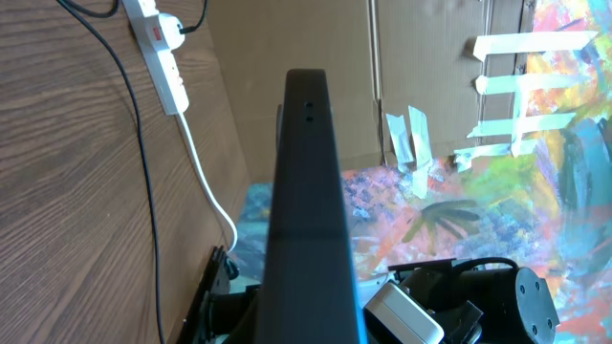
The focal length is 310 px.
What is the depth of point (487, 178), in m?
1.048
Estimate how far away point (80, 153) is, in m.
0.327
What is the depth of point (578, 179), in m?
1.055
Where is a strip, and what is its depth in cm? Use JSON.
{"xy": [532, 42], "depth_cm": 85.6}
